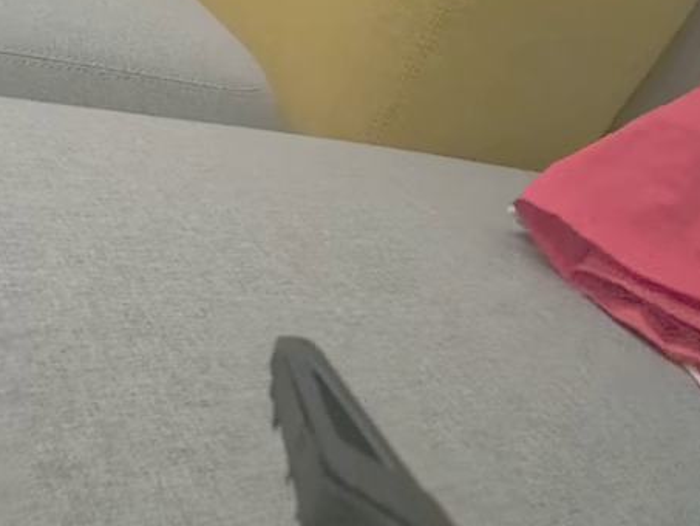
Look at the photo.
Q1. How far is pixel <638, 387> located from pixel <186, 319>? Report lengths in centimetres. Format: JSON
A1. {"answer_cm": 19.0}

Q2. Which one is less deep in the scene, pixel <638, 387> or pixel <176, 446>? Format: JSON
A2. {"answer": "pixel <176, 446>"}

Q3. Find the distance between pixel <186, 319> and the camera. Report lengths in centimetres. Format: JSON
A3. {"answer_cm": 22.7}

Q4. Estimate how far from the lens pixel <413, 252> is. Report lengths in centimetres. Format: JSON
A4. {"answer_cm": 34.3}

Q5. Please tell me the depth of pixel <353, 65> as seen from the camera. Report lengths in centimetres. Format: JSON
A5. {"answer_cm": 68.1}

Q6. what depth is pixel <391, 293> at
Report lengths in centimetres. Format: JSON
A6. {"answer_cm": 30.1}

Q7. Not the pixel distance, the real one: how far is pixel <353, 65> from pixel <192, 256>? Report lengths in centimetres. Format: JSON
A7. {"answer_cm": 45.7}

